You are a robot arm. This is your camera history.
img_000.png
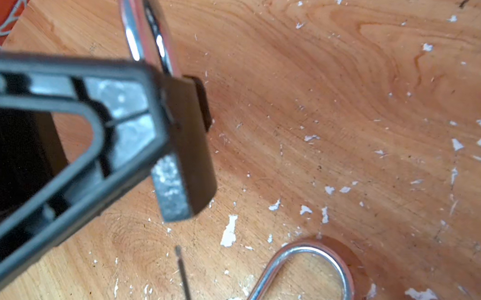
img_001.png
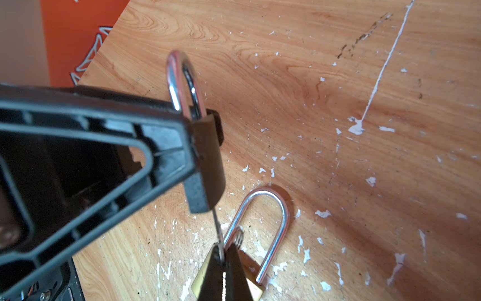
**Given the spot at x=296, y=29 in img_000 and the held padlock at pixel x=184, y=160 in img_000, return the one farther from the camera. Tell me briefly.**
The more distant is the spot at x=296, y=29 in img_000.

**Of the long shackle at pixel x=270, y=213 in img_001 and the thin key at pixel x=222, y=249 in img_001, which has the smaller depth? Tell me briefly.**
The thin key.

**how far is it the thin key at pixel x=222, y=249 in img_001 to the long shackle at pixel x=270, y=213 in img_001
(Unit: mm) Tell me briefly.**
Close to 104 mm.

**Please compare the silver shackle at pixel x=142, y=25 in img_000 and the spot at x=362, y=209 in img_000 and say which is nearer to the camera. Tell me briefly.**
The silver shackle at pixel x=142, y=25 in img_000 is nearer.

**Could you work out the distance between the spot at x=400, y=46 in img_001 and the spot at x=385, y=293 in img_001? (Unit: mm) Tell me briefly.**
roughly 189 mm

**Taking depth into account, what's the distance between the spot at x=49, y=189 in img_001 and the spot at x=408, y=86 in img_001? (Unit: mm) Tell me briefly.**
They're about 245 mm apart.

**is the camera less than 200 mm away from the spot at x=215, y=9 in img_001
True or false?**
false

